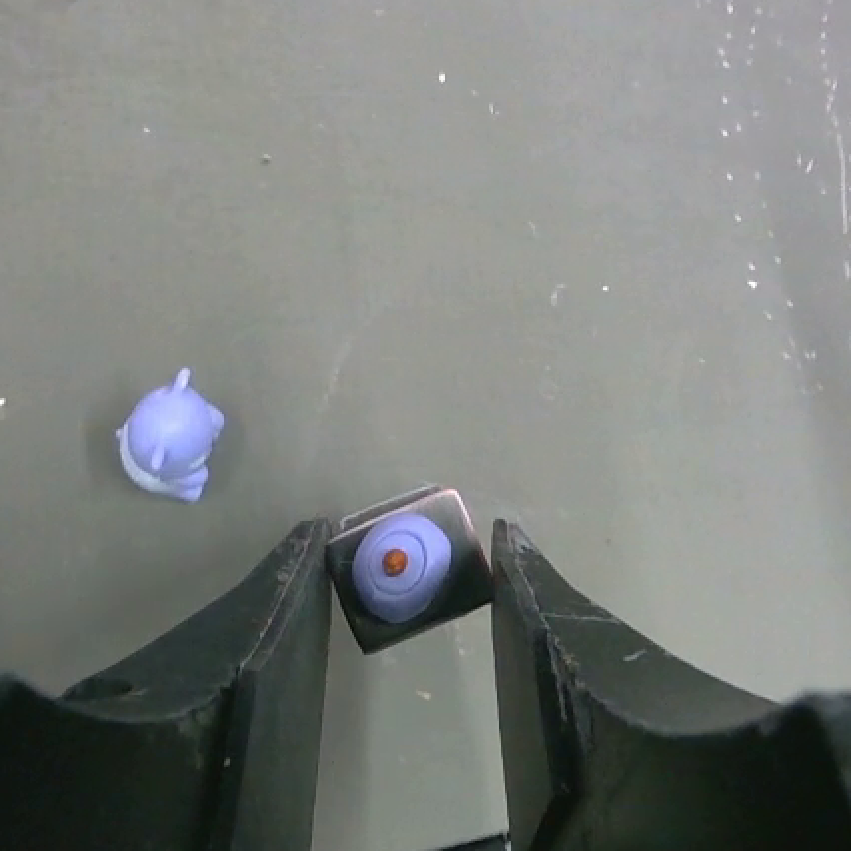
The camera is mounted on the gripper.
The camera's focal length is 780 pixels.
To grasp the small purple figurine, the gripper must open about 1.7 cm.
